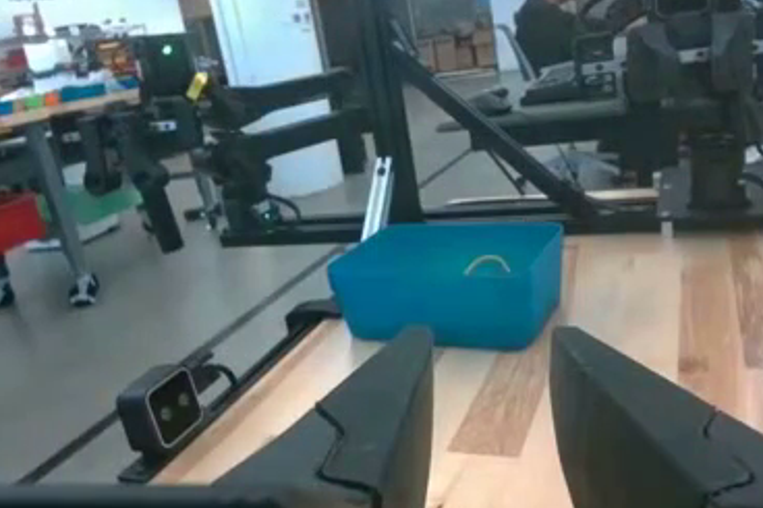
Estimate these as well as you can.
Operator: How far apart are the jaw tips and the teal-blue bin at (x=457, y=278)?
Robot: 0.410 metres.
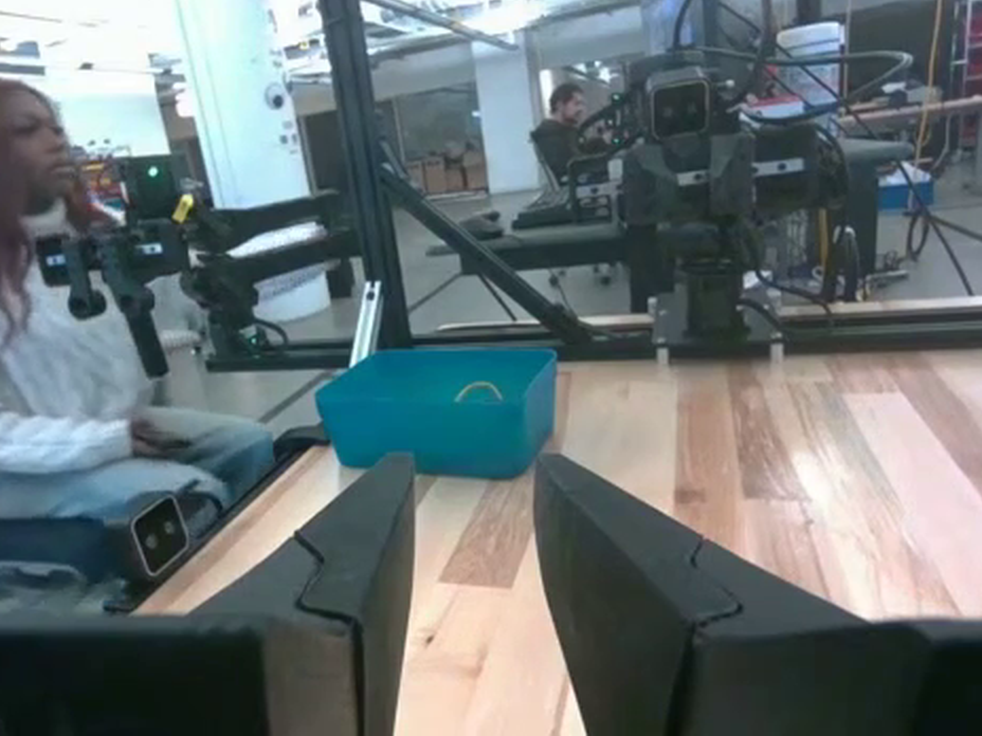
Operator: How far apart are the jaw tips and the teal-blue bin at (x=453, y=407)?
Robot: 0.410 metres.
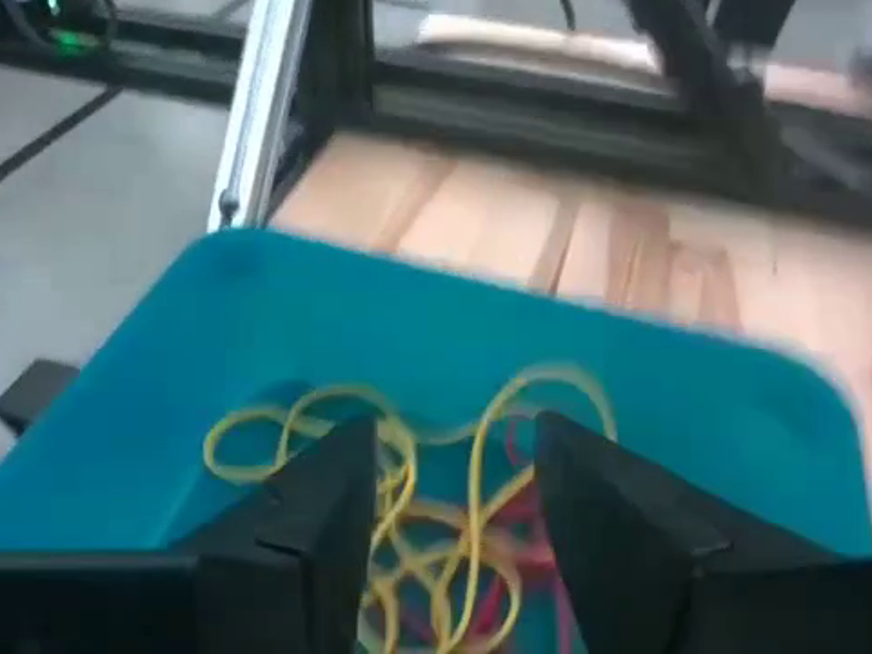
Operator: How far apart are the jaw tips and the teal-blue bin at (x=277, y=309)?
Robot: 0.106 metres.
